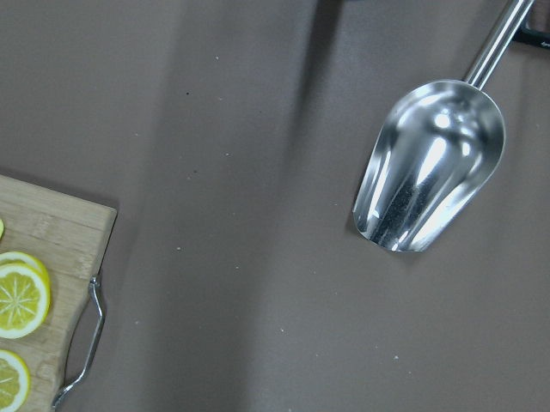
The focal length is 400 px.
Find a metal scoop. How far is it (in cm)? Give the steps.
Position in the image: (430, 164)
Endpoints: (403, 96), (504, 146)
Size in pixels = √((504 - 403)² + (146 - 96)²) = 113 px
Actual size ≈ 9.0 cm
Depth = focal length × actual size / size in pixels = 400 × 9.0 / 113 = 31.9 cm
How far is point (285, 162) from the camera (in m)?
0.365
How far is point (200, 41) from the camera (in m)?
0.374
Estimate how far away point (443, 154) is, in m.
0.336
